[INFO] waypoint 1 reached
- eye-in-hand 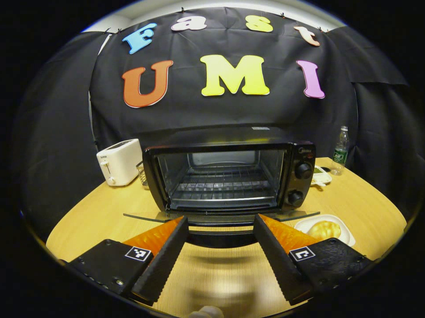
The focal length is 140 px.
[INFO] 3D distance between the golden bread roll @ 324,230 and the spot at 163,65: 87.9 centimetres.
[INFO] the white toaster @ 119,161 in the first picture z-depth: 39.7 centimetres.
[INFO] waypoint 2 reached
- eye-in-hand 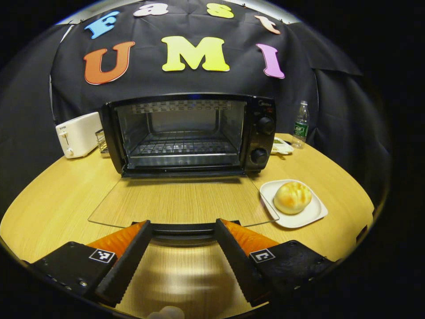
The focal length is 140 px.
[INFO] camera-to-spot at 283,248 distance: 7.1 centimetres.
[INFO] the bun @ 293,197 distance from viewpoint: 20.0 centimetres.
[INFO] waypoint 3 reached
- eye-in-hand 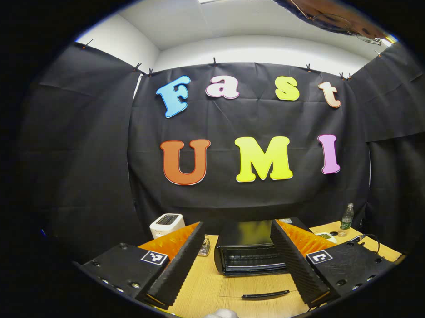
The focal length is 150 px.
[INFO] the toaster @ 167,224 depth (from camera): 52.7 centimetres.
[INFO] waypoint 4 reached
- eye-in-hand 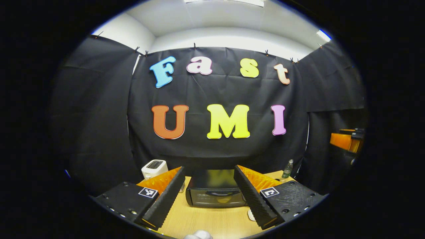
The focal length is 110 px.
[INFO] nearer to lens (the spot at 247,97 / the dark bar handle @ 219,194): The dark bar handle @ 219,194.
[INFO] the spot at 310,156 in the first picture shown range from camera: 19.5 centimetres.
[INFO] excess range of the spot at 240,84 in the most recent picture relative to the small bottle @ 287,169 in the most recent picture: 30.8 centimetres.
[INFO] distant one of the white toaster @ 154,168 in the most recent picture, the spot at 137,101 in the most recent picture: The spot at 137,101 in the most recent picture.
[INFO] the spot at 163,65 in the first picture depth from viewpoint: 51.6 centimetres.
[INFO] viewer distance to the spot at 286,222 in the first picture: 23.8 centimetres.
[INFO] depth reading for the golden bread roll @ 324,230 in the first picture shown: 16.0 centimetres.
